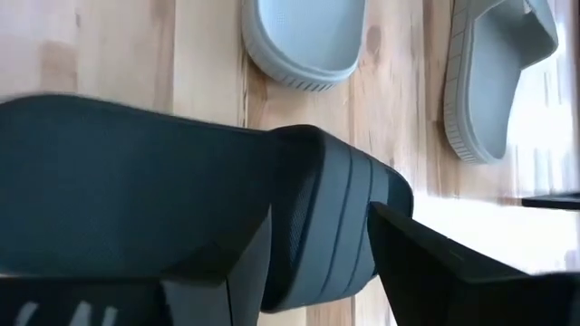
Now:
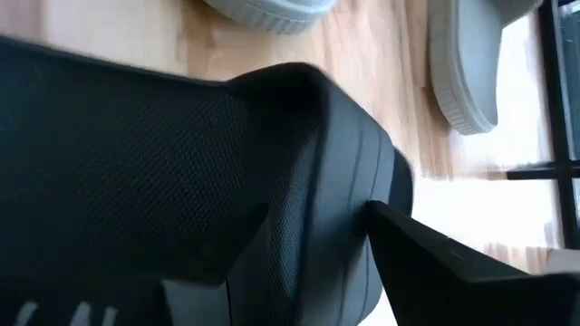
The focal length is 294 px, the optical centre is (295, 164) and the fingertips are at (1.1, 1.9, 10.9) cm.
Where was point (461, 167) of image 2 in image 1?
[470, 191]
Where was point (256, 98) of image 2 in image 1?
[283, 141]
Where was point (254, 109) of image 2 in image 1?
[281, 147]
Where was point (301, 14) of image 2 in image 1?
[329, 80]
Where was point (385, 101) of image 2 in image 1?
[398, 133]
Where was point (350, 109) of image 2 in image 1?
[342, 148]
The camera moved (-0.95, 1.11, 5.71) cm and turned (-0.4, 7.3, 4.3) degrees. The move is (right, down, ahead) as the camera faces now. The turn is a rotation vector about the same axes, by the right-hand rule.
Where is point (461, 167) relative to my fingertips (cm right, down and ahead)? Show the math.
Same point in image 1: (470, 191)
Lens distortion: small
Corrected for the turn = (470, 191) rotated by (0.4, -7.3, -4.3) degrees = (424, 176)
Disparity in x = 424 − 461 = -37 px
Pixels from centre = 424 − 295 = 129 px
Depth = (focal length × move right − pixels from centre × move ahead) / disparity = (294 × (-0.95) − 129 × 5.71) / (-37) = (-279.3 − 736.59) / (-37) = -1015.89 / (-37) = 27.5 cm
Right of the camera ≈ 15.7 cm
Down from the camera ≈ 0.3 cm
Offset = (right, down, depth) − fingertips = (15.7, 0.3, 27.5) − (1.1, 1.9, 10.9) = (14.6, -1.6, 16.6) cm
If I closed now, would that point be between the fingertips? no
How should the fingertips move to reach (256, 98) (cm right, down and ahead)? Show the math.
Same point in image 1: (283, 141)
Lens distortion: small
Corrected for the turn = (283, 141) rotated by (0.4, -7.3, -4.3) degrees = (243, 141)
Disparity in y = 141 − 98 = 43 px
Pixels from centre = 141 − 164 = -23 px
Depth = (focal length × move down − pixels from centre × move ahead) / disparity = (294 × 1.11 − (-23) × 5.71) / 43 = (326.34 − (-131.33)) / 43 = 457.67 / 43 = 10.6 cm
Right of the camera = (x − centre x) × depth / focal length = (256 − 295) × 10.6 / 294 = -1.4 cm
Down from the camera = (y − centre y) × depth / focal length = (98 − 164) × 10.6 / 294 = -2.4 cm
Offset = (right, down, depth) − fingertips = (-1.4, -2.4, 10.6) − (1.1, 1.9, 10.9) = (-2.5, -4.3, -0.3) cm
If I closed now, would that point be between the fingertips? no
